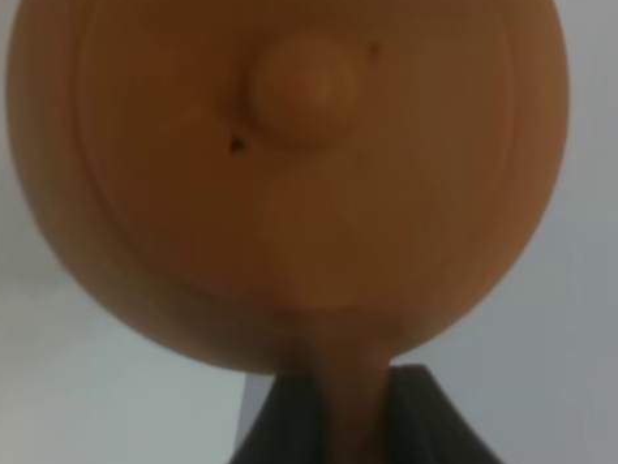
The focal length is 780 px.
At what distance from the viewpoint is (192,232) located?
11.0 cm

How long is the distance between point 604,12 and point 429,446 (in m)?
0.283

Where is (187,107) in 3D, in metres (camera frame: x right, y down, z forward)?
(-0.017, -0.018, 0.110)

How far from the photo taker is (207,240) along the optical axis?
0.361 ft

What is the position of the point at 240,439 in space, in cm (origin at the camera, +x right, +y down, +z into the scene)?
(-3.2, 9.8, 37.8)

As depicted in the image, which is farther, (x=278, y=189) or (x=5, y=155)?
(x=5, y=155)

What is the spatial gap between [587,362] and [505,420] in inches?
1.79

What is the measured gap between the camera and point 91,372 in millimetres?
248

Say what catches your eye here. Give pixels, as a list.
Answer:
- teapot (290,137)

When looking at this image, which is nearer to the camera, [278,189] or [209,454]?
[278,189]

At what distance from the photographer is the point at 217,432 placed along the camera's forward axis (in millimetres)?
353

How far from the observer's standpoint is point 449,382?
1.206 feet

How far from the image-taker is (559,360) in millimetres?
354

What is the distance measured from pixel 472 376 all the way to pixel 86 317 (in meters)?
0.193

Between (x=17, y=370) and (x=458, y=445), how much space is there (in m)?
0.158

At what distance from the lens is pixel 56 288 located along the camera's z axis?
0.728 ft

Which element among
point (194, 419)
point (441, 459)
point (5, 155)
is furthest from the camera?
point (194, 419)

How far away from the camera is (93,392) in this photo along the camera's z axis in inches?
9.92
